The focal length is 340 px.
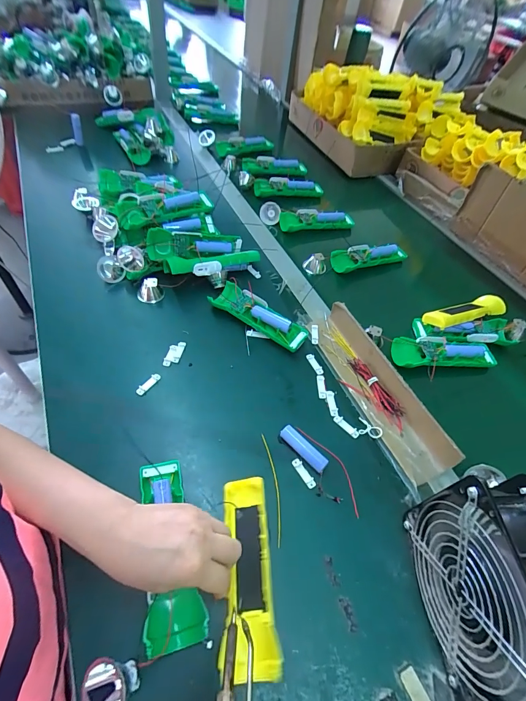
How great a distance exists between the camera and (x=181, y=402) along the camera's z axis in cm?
46.7

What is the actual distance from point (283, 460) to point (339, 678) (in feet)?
0.652

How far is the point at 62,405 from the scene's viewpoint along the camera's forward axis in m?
0.433

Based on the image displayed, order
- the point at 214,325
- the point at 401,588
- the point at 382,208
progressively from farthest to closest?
1. the point at 382,208
2. the point at 214,325
3. the point at 401,588

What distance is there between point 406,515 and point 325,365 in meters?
0.218

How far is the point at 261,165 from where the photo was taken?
0.895 meters

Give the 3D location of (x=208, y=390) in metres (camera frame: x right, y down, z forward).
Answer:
(-0.076, 0.056, 0.479)

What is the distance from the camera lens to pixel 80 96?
3.489 feet

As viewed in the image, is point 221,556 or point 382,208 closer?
point 221,556

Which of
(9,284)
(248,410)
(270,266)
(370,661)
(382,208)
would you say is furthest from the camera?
(9,284)

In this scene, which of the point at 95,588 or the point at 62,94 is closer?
the point at 95,588

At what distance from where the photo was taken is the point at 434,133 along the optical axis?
977 millimetres

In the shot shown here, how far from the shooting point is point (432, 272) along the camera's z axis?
0.881m

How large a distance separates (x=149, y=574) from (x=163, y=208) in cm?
55.0

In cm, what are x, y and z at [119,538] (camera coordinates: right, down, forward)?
(-11.2, 14.6, 26.8)

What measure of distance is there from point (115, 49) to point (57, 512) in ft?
4.401

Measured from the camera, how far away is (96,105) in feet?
3.461

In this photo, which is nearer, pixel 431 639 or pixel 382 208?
pixel 431 639

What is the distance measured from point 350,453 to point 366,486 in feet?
0.136

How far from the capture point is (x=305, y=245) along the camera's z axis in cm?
76.2

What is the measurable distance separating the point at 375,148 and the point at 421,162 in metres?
0.125

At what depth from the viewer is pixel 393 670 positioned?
310 millimetres

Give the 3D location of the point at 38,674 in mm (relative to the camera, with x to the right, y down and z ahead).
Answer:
(-149, 215, 228)
